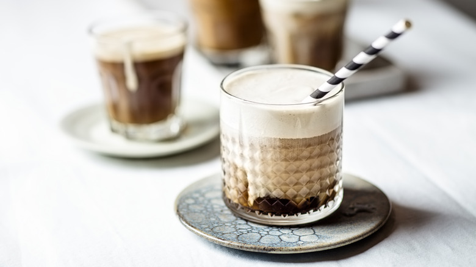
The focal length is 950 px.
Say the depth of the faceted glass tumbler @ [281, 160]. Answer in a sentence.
The range from the camera to the faceted glass tumbler @ [281, 160] is 24.8 in.

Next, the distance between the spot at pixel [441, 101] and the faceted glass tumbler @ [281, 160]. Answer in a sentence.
A straight line from the spot at pixel [441, 101] to the faceted glass tumbler @ [281, 160] would be 12.0 in long.

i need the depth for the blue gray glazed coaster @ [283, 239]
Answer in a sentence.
The picture puts the blue gray glazed coaster @ [283, 239] at a depth of 24.3 in.

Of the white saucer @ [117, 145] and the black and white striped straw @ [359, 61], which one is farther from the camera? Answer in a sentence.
Measured from the camera, the farther of the black and white striped straw @ [359, 61] and the white saucer @ [117, 145] is the white saucer.

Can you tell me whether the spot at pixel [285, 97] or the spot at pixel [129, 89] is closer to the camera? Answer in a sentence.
Comparing the spot at pixel [285, 97] with the spot at pixel [129, 89], the nearer to the camera is the spot at pixel [285, 97].

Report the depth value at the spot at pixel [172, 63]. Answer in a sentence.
From the viewpoint of this photo, the spot at pixel [172, 63] is 32.6 in away.

